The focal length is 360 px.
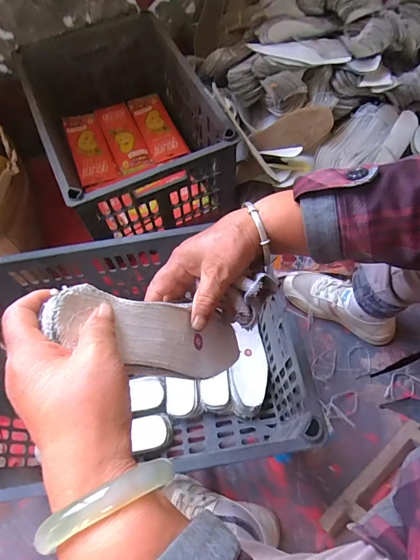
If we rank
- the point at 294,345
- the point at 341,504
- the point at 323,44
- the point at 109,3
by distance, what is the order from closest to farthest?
the point at 294,345
the point at 341,504
the point at 323,44
the point at 109,3

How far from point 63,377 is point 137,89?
103.1 centimetres

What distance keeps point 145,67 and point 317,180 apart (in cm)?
87.6

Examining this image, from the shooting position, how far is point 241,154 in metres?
0.77

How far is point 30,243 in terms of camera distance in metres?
0.76

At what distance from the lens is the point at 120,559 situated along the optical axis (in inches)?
6.40

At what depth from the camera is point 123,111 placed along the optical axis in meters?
1.02

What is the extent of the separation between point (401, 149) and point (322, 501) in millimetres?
709

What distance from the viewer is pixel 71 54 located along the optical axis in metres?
0.89

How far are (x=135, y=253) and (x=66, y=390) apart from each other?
43.5 cm

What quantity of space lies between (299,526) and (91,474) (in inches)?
23.79

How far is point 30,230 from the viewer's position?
786mm

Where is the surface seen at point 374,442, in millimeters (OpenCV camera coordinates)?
(307, 304, 671)

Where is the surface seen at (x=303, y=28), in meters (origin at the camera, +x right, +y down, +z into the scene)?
(0.202, -0.547, 0.781)

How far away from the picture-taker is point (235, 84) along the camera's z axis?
0.80 metres

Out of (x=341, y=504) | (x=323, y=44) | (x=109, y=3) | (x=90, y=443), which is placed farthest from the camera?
(x=109, y=3)

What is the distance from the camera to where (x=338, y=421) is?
69.3 centimetres

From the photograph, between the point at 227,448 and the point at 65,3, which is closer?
the point at 227,448

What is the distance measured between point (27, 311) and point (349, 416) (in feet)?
2.15

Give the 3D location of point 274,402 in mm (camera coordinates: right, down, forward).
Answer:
(124, 234, 687)

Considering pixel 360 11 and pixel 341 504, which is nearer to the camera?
pixel 341 504

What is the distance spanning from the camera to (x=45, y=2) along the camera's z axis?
815 millimetres

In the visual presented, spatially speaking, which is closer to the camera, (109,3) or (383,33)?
(383,33)
